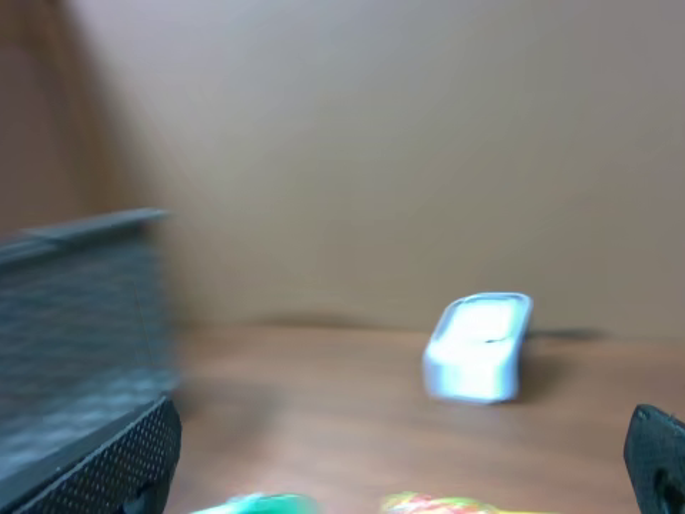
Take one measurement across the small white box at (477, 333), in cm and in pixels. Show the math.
True span ≈ 14.0 cm
Opposite edges: (466, 401), (484, 294)
Apparent span = √((484 - 466)² + (401 - 294)²) = 109 px
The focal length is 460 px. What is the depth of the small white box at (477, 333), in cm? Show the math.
Depth = focal length × true span / apparent span = 460 × 14.0 / 109 = 59.1 cm
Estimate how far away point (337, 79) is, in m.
0.70
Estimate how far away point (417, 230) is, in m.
0.72
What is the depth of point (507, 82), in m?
0.59
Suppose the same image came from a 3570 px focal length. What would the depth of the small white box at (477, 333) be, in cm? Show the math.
Depth = focal length × true span / apparent span = 3570 × 14.0 / 109 = 458.5 cm
